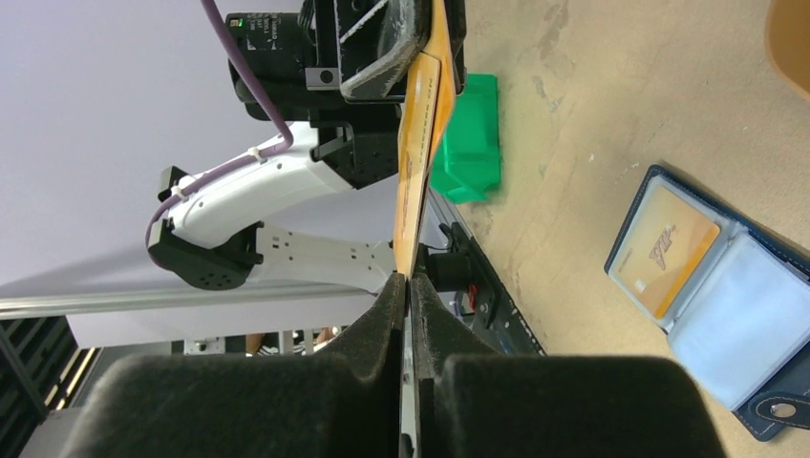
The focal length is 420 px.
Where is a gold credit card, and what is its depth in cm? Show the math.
Position in the image: (668, 242)
Opposite edges: (631, 232), (691, 273)
Size in the image = √((691 - 631)² + (273 - 232)²) = 73 px
True size ≈ 5.3 cm
Distance = focal length × true size / size in the image = 420 × 5.3 / 73 = 30.5 cm
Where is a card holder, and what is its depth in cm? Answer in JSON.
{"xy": [775, 393], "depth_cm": 19.7}
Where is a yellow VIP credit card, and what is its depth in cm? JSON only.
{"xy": [431, 83], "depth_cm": 12.5}
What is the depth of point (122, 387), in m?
0.03
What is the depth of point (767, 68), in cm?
23.1
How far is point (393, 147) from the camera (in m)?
0.32
